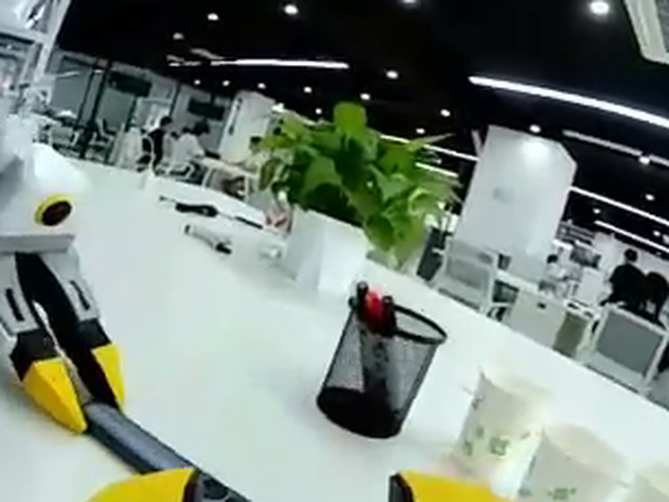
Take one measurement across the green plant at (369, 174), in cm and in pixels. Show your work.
Physical span ≈ 33.0 cm
Opposite edges: (279, 125), (439, 212)
Span in the image = sqrt((439 - 279)^2 + (212 - 125)^2) = 182 px
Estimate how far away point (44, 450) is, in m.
0.22
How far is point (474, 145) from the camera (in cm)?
467.8
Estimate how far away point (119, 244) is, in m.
0.68
